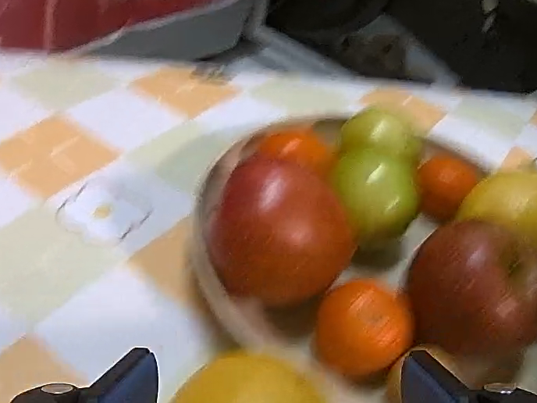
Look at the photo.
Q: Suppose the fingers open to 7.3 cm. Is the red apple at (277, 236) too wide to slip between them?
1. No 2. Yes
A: 1.
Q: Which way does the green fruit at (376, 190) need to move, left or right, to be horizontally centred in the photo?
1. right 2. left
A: 2.
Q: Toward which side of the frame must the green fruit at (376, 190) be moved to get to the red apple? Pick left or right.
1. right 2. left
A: 2.
